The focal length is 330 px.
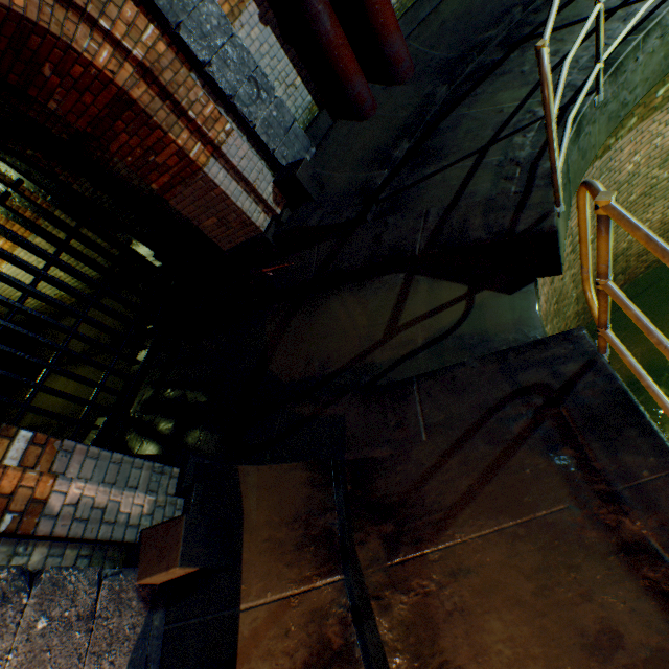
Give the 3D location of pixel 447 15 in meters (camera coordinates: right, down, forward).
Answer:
(1.77, -4.99, 5.23)

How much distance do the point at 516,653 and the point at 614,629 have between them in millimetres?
458

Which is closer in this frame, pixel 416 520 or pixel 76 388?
pixel 416 520

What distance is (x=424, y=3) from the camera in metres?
5.27

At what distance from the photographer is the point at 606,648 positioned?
4.95 ft

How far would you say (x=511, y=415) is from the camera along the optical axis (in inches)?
86.7

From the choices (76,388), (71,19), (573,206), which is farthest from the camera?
(76,388)

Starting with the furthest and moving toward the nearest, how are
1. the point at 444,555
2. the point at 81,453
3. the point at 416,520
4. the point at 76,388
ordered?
the point at 76,388
the point at 81,453
the point at 416,520
the point at 444,555

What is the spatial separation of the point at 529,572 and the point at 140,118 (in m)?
5.16

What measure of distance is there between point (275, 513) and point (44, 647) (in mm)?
1399

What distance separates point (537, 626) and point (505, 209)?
10.1 ft

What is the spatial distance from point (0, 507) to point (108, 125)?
3.86 metres

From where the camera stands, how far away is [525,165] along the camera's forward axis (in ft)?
10.6

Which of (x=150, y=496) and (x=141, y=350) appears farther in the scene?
(x=141, y=350)

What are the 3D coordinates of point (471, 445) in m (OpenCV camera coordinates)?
(0.92, 0.75, 2.24)

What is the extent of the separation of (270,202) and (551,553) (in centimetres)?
467

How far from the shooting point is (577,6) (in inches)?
160

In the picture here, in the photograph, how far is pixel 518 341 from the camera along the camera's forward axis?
287 centimetres

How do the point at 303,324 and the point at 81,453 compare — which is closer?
the point at 81,453

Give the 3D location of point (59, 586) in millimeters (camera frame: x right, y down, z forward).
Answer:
(-1613, 1478, 1959)

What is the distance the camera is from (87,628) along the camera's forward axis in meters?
1.97

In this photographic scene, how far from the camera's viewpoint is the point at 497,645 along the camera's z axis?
5.60 feet

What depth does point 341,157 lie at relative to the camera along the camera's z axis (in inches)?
195
